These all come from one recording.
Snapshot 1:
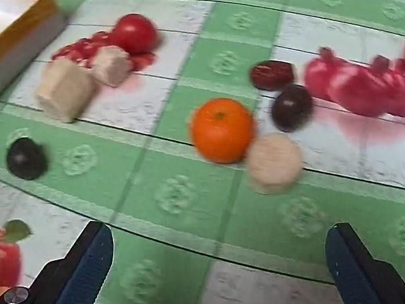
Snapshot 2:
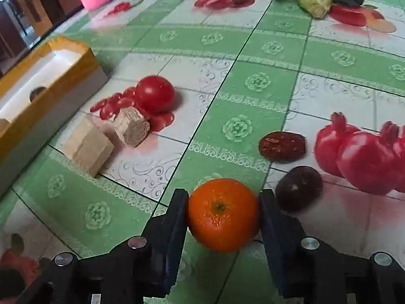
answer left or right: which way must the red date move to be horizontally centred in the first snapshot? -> left
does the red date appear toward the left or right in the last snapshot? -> right
